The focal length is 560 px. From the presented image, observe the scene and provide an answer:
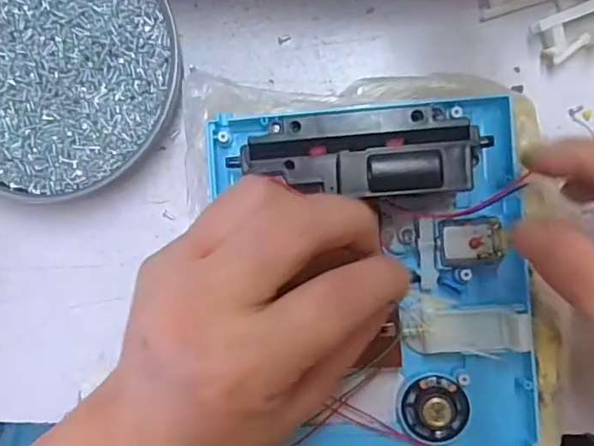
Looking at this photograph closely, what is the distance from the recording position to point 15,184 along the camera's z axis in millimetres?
284

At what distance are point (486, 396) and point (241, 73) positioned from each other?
19.6 cm

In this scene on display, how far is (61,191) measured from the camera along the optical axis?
286 mm

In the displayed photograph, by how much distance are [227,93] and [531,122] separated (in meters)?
0.13

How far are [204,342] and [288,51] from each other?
174mm

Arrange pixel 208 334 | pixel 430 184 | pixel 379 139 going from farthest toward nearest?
pixel 379 139, pixel 430 184, pixel 208 334

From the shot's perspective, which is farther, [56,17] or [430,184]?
[56,17]

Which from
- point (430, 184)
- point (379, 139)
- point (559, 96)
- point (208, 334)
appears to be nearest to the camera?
point (208, 334)

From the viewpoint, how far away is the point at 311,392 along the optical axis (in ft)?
0.66

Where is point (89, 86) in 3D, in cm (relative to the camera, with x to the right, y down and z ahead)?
(-10.7, -7.0, 28.6)

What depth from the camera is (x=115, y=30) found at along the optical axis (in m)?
0.28

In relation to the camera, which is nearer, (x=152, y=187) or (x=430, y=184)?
(x=430, y=184)

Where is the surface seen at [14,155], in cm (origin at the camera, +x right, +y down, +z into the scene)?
(-14.6, -3.5, 28.5)

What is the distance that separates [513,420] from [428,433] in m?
0.04

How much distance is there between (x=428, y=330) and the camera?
0.25m

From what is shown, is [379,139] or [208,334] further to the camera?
[379,139]

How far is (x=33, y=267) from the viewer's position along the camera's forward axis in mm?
300

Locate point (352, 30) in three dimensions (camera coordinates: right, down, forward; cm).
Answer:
(2.8, -9.7, 28.9)

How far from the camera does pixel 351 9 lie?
28.9cm

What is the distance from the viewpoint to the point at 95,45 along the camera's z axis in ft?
0.94

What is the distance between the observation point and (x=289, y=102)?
0.26 m

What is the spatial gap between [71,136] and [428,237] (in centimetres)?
18.6

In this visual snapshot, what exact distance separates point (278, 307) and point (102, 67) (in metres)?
0.18
